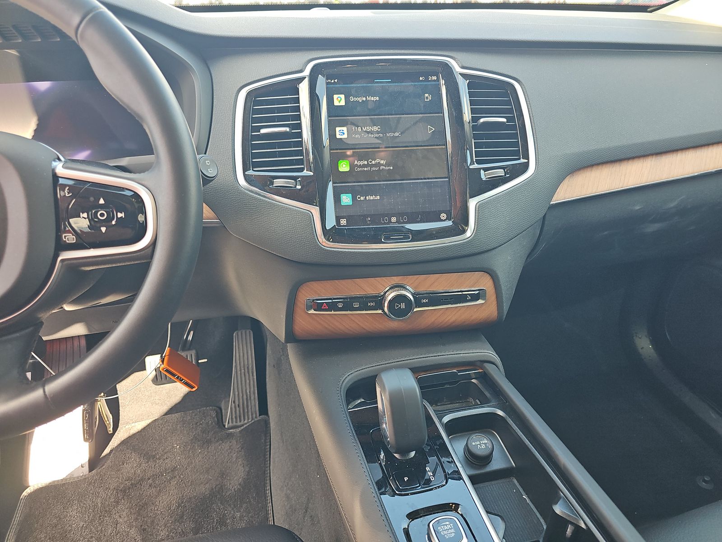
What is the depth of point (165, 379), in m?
0.956
